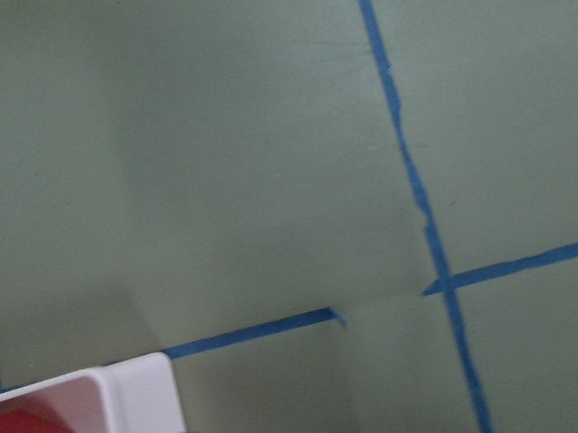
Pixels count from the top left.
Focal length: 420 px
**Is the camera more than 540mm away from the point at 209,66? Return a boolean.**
False

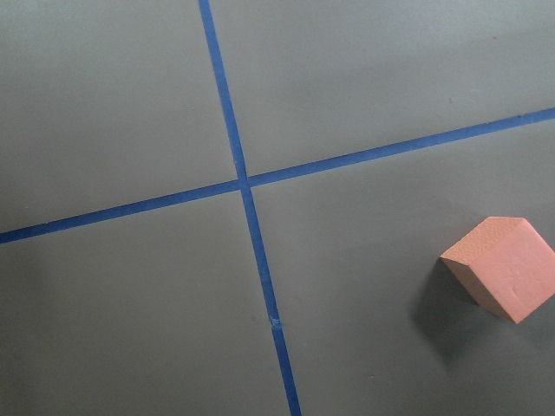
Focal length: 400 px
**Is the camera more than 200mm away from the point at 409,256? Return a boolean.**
True

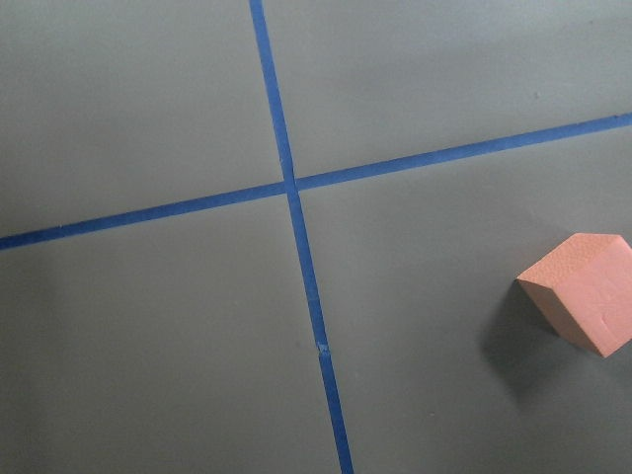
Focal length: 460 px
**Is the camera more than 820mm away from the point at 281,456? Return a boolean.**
False

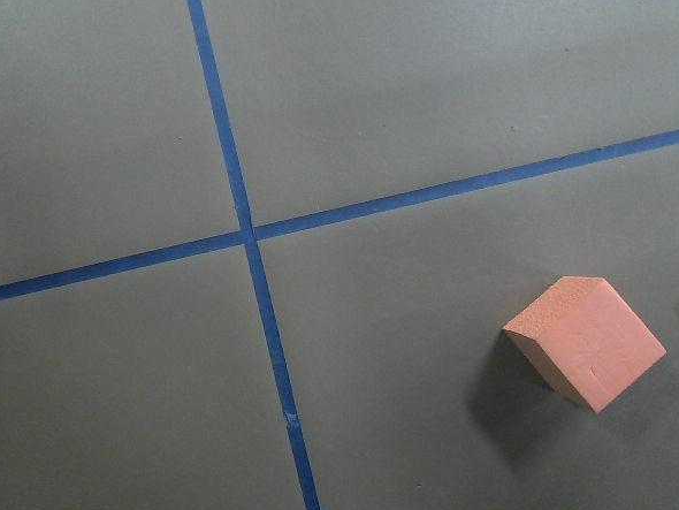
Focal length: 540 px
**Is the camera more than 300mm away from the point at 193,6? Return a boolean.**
True

